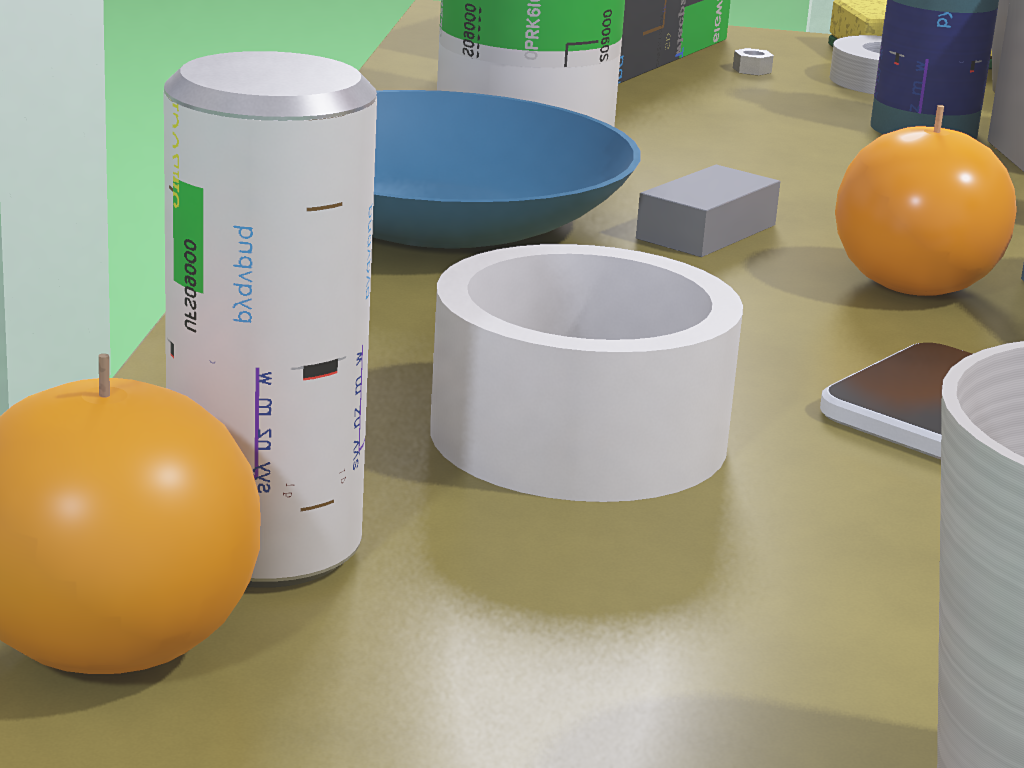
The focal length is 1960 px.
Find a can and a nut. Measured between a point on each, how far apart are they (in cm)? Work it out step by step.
Can: at (276, 285), depth: about 48.5 cm
Nut: at (753, 61), depth: about 108.7 cm
Gap across the image: about 24.7 cm
Depth gap = 108.7 - 48.5 = 60.2 cm
Straight-line distance = sqrt(gap across the image^2 + depth gap^2) = sqrt(24.7^2 + 60.2^2) = 65.1 cm
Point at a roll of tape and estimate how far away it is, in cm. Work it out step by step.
Location: (581, 388)
Edge pixels: (434, 357), (733, 388)
Size in pixels = sqrt((733 - 434)^2 + (388 - 357)^2) = 301 px
Real size: about 9.1 cm
Depth = focal length * real size / size in pixels = 1960 * 9.1 / 301 = 59.3 cm
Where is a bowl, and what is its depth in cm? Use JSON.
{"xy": [488, 166], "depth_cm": 86.4}
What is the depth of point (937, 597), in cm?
54.0
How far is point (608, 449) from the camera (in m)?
0.575
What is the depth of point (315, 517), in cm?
51.5
